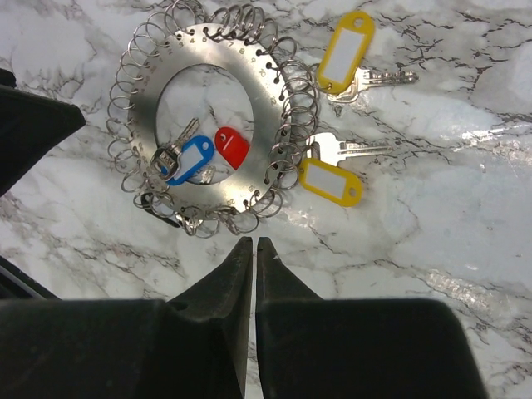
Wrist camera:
1. In standard pixel coordinates, does the silver key @ x=335, y=151 have a smaller x-coordinate than the red tag @ x=233, y=147?
no
2. If the red tag @ x=233, y=147 shifted slightly right in the frame, would the horizontal distance between the red tag @ x=233, y=147 and the yellow tag @ x=355, y=29 shrink?
yes
3. Turn this picture through a full turn: is the yellow tag @ x=355, y=29 then on the right or left of it?
right
4. A caption banner slides in from one edge of the photo. From which edge, top or bottom, must it come to cover the silver key @ x=335, y=151 before the yellow tag @ x=355, y=29?
bottom
